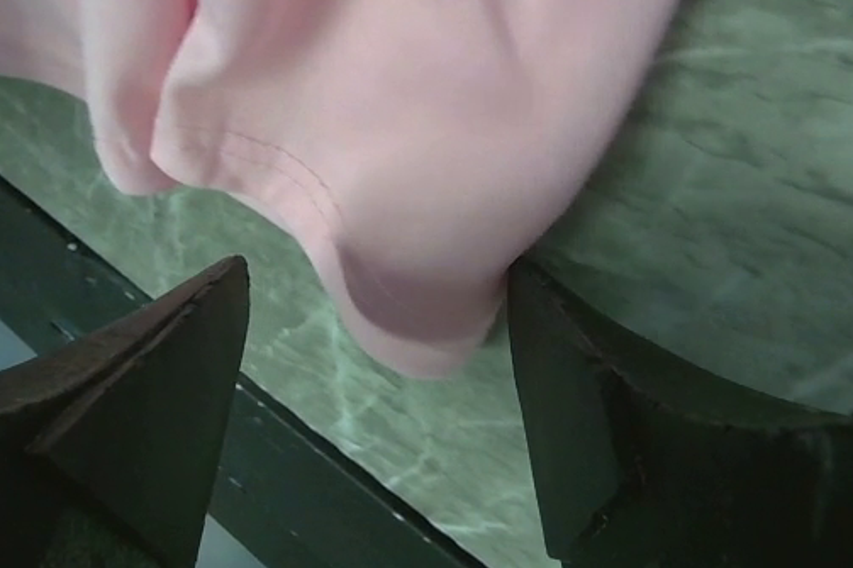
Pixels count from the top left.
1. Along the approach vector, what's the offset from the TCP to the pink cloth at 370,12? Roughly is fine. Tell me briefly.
Roughly 0.03 m.
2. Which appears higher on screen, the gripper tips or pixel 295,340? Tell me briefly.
The gripper tips are higher in the picture.
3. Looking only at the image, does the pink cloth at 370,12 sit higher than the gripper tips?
Yes.
